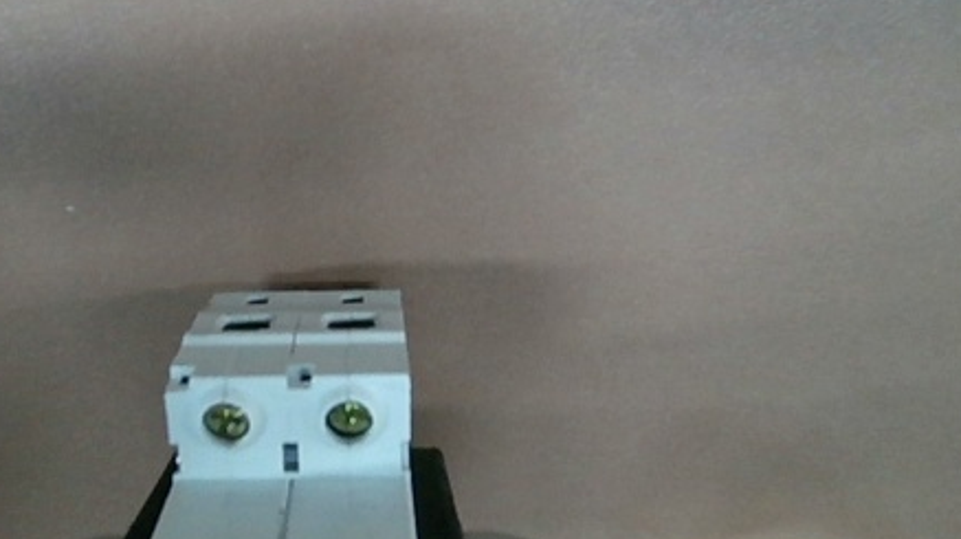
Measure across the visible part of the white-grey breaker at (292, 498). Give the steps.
Real span ≈ 3.8 cm
Edges: (163, 498), (412, 498)
Span in pixels = 412 − 163 = 249 px
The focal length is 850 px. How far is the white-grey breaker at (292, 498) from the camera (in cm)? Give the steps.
Distance = focal length × real span / span in pixels = 850 × 3.8 / 249 = 13.0 cm
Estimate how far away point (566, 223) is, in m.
0.17
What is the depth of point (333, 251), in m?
0.17
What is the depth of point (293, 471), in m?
0.14
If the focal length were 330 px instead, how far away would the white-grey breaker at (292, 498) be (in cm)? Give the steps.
Distance = focal length × real span / span in pixels = 330 × 3.8 / 249 = 5.0 cm
